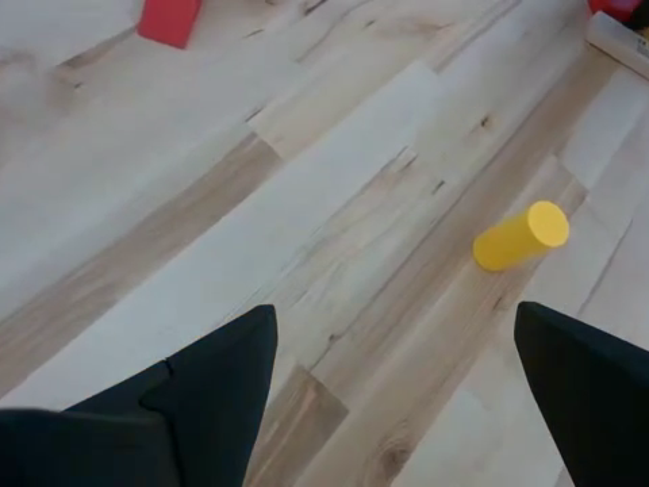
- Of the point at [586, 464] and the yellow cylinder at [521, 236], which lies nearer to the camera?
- the point at [586, 464]
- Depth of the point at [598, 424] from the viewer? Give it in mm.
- 72 millimetres
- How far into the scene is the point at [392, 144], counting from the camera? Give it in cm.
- 31.1 centimetres
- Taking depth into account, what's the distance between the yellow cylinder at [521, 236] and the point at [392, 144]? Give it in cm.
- 11.2 centimetres
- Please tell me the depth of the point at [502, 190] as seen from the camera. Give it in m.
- 0.324 metres
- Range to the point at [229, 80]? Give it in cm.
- 29.4 centimetres
